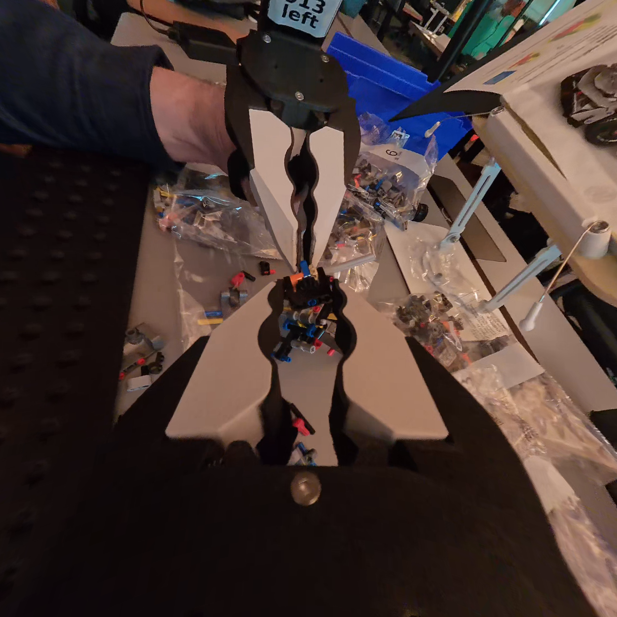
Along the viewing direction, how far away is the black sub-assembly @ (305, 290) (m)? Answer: 0.140 meters.
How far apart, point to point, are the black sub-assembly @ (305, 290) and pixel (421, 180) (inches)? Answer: 15.9 inches.
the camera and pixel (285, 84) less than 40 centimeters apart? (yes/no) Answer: Yes.
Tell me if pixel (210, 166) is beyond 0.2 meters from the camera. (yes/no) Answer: Yes.
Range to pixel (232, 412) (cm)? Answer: 6.7 centimeters.
